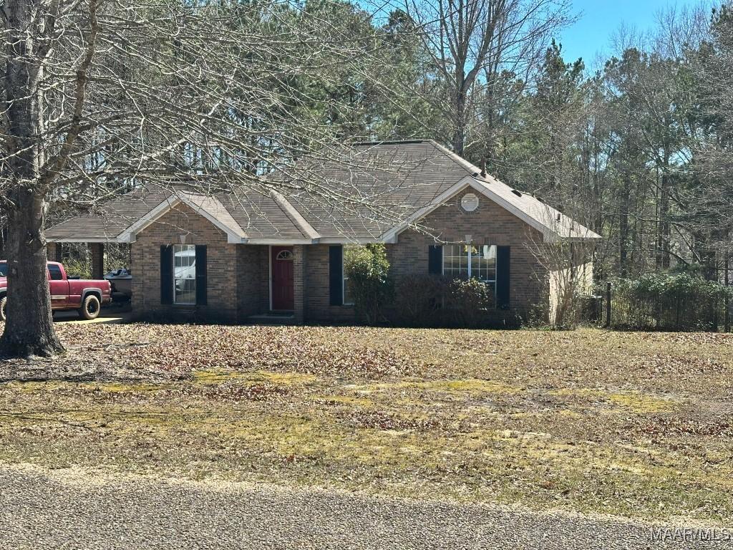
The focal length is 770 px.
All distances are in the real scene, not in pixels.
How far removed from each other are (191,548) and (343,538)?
103 centimetres

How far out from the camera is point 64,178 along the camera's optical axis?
11391 millimetres

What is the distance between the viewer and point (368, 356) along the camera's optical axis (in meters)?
14.9

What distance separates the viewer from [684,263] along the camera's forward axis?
3162cm

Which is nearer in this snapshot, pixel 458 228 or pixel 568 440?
pixel 568 440

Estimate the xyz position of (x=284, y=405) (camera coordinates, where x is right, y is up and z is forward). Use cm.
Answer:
(-108, -172, 1016)

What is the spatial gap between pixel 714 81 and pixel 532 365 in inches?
684

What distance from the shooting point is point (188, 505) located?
19.7 ft

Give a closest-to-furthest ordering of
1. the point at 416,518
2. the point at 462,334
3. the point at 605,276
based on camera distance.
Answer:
1. the point at 416,518
2. the point at 462,334
3. the point at 605,276

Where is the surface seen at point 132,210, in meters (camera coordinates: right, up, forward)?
(-7.52, 2.09, 24.83)

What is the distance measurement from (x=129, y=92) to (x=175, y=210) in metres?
13.1

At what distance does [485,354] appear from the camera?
15.6m

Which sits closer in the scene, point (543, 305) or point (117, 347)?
point (117, 347)

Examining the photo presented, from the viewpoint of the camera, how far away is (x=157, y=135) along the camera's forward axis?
11.5 metres

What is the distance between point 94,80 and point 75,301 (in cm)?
1412

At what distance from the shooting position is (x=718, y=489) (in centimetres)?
653

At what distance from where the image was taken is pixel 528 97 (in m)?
35.9

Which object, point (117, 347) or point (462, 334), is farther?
point (462, 334)

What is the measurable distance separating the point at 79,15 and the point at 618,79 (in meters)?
31.5

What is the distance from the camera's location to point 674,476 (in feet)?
22.8

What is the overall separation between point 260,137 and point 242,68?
3.16 feet

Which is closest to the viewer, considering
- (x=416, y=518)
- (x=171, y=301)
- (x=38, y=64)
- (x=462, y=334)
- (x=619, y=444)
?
(x=416, y=518)

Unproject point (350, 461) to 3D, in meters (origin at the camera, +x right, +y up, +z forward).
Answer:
(-0.15, -1.78, 7.36)
